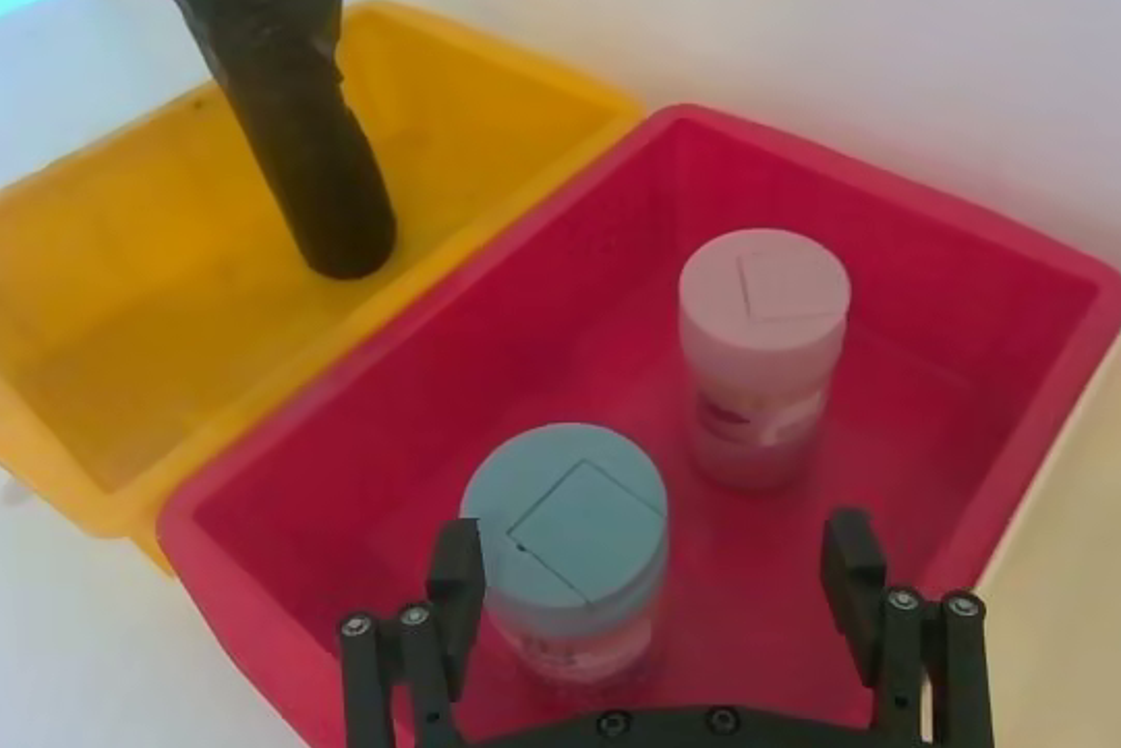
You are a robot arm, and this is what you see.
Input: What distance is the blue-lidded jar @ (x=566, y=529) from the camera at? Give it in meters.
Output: 0.190 m.
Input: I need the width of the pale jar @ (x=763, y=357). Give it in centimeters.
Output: 4.4 cm.
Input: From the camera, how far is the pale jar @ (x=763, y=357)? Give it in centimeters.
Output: 22.7 cm.
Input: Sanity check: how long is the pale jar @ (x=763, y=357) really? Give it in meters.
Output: 0.087 m.
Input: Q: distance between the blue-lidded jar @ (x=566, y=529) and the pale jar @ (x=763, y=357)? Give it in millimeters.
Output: 75 mm.
